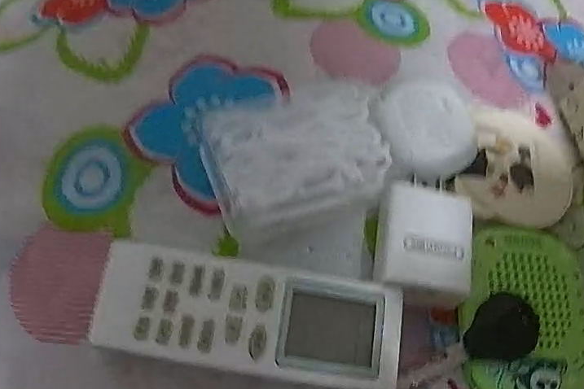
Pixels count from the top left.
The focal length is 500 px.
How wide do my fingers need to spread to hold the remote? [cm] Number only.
4.3
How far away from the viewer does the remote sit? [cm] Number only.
18.9
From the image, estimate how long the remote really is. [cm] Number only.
12.2
